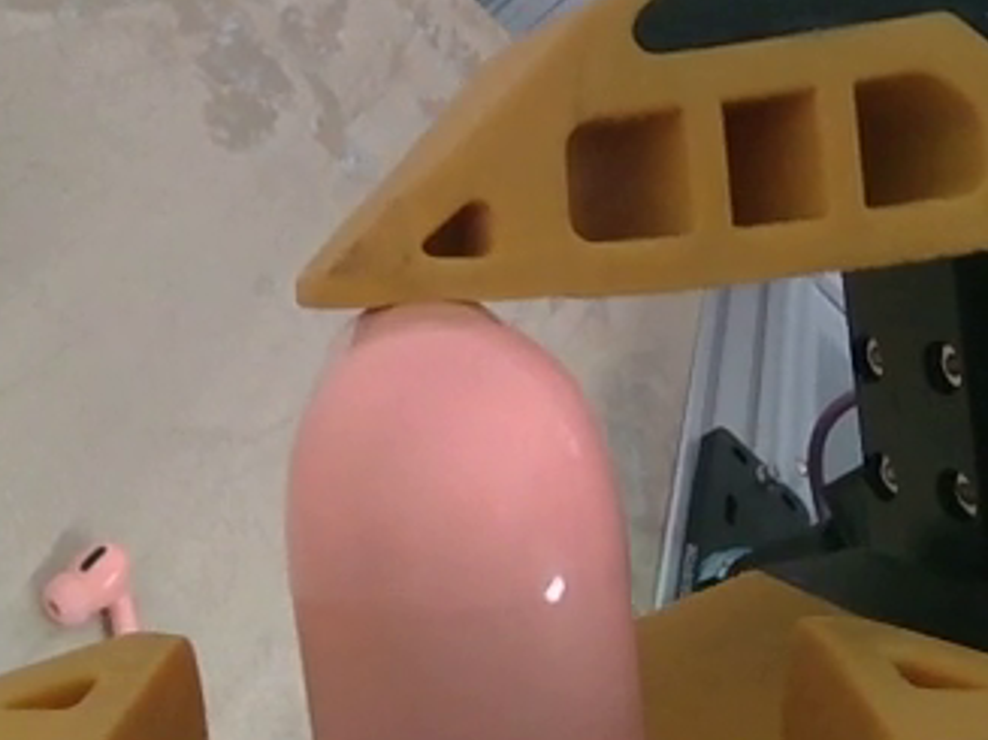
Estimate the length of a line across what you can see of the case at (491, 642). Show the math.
Actual size ≈ 2.0 cm
Endpoints: (303, 664), (633, 626)
Size in the image = √((633 - 303)² + (664 - 626)²) = 332 px
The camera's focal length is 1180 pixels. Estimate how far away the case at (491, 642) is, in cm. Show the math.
Distance = focal length × actual size / size in the image = 1180 × 2.0 / 332 = 7.1 cm
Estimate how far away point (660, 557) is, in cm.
47.3
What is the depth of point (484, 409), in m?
0.070
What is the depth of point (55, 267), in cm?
34.6
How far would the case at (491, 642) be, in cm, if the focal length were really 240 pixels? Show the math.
Distance = focal length × actual size / size in the image = 240 × 2.0 / 332 = 1.4 cm
